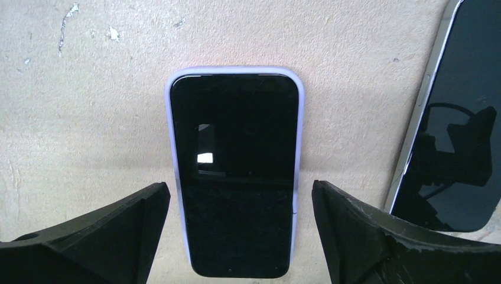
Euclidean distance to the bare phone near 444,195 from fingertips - 13.1 centimetres
